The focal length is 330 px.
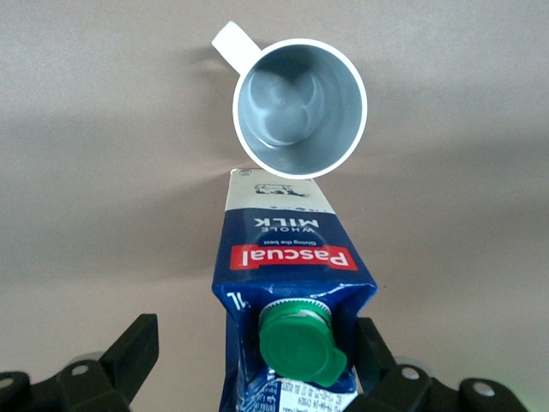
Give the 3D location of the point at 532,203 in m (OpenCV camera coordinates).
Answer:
(0.268, -0.006, 0.346)

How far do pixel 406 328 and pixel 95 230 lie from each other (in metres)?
0.356

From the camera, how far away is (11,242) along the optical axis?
1.027ft

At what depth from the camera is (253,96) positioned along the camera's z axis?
0.282m

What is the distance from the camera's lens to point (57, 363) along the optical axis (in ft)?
1.208

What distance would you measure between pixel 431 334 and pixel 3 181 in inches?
18.73

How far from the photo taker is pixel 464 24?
278 millimetres

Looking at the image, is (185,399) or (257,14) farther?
(185,399)

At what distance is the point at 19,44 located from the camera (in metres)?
0.256

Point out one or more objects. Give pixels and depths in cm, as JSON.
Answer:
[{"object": "milk", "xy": [288, 301], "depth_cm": 13.3}]

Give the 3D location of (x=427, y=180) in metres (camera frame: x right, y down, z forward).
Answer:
(0.148, -0.029, 0.326)

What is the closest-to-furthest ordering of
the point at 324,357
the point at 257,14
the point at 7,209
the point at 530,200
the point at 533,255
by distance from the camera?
the point at 324,357, the point at 257,14, the point at 7,209, the point at 530,200, the point at 533,255

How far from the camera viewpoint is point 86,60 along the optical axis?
0.264 meters

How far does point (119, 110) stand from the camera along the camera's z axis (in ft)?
0.916

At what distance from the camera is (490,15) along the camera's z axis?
278 millimetres

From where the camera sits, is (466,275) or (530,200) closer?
(530,200)

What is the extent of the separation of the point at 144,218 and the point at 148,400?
0.241 m

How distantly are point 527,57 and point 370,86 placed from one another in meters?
0.143
